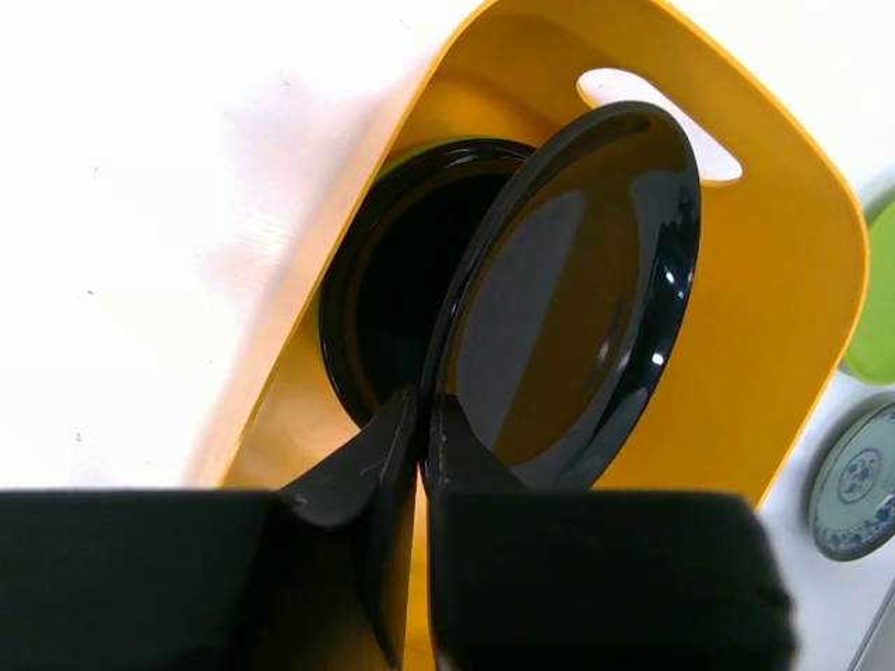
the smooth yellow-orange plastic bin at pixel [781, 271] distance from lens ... 0.242 m.
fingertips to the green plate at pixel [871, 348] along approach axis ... 0.180 m.
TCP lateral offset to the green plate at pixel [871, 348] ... Right: 0.330 m.
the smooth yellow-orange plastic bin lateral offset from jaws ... Right: 0.154 m.
